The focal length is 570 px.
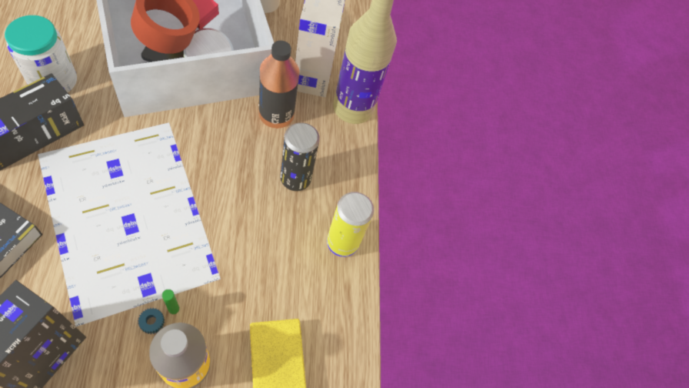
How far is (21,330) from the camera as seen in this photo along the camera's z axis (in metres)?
0.653

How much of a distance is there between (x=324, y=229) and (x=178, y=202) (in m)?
0.238

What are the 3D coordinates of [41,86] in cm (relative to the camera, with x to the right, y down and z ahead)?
(-47.3, -16.7, 89.2)

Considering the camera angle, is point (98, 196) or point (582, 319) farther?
point (582, 319)

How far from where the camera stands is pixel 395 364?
165.5 centimetres

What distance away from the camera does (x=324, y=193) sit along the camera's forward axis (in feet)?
3.174

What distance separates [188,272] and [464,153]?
1357mm

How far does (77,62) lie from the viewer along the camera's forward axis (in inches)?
39.83

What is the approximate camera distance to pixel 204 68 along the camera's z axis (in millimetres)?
928

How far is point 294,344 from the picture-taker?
82.2 cm

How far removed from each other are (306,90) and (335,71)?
7.9cm

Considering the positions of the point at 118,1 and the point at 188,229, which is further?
the point at 118,1

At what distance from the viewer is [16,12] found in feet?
3.414

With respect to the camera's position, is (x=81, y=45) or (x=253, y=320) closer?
(x=253, y=320)

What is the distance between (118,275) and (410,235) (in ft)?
3.729

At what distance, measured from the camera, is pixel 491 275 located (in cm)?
182.8

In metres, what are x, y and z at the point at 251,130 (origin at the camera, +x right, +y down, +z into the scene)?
(-0.162, -0.111, 1.002)
